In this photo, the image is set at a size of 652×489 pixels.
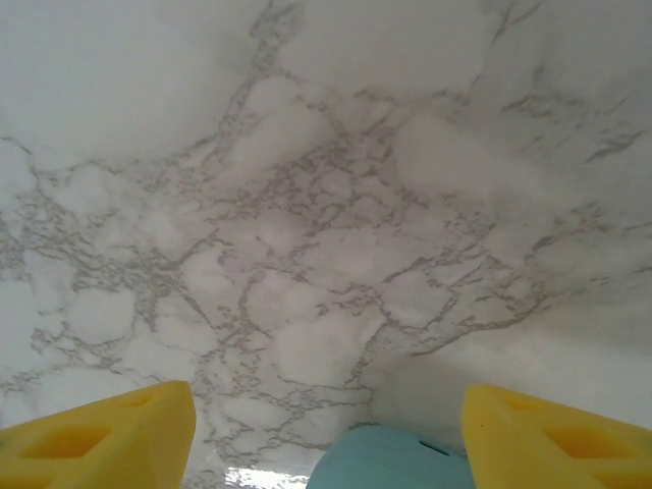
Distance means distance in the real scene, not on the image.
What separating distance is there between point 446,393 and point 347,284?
0.142ft

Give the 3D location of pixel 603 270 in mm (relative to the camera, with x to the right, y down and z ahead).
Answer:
(70, 6, 101)

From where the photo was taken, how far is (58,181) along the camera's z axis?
0.536 feet

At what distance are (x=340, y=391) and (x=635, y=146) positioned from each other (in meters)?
0.105

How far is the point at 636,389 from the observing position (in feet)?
0.332

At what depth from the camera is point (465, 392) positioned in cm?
11.6

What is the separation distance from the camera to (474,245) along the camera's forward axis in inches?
4.35

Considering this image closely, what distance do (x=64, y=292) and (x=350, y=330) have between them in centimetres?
12.7

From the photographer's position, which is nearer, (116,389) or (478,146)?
(478,146)

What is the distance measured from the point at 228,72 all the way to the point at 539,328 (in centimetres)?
12.1

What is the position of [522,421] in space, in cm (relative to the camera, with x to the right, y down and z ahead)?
(3.4, 3.1, 7.0)

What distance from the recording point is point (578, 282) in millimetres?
103

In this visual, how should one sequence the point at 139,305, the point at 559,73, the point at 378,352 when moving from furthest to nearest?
the point at 139,305
the point at 378,352
the point at 559,73

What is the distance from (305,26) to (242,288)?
0.280ft

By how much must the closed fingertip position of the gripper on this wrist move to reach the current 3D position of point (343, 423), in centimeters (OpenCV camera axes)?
(0.5, 2.2, 3.8)

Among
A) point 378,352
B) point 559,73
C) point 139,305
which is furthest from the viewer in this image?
point 139,305

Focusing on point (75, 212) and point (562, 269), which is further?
point (75, 212)

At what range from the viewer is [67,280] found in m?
0.168

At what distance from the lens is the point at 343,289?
12.5 cm

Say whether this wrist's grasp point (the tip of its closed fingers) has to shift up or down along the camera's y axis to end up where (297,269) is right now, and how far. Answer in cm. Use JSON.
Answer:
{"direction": "up", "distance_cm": 2.8}

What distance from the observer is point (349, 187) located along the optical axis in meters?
0.121

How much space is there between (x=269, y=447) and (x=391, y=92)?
4.93 inches

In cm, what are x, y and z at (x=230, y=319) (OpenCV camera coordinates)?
(-3.4, 2.5, 14.2)

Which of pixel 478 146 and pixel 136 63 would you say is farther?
pixel 136 63

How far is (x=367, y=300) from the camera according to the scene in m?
0.123

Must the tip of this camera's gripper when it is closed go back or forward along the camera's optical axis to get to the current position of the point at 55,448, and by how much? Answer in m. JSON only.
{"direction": "back", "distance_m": 0.024}

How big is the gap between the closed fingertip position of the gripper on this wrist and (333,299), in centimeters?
3.9
